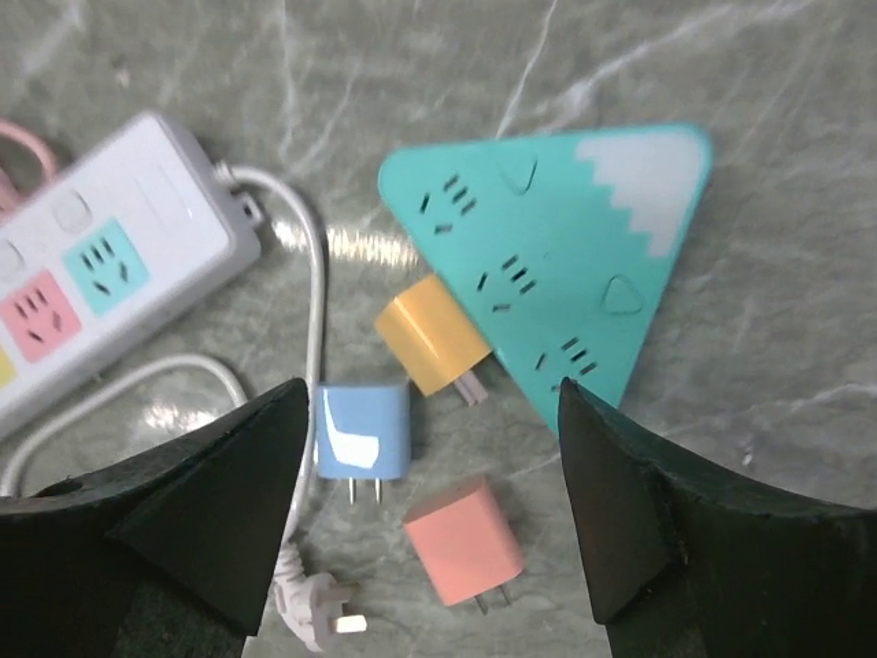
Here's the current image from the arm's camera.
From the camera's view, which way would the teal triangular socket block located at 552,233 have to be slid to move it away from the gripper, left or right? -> right
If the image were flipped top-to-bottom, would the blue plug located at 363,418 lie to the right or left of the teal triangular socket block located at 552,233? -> left
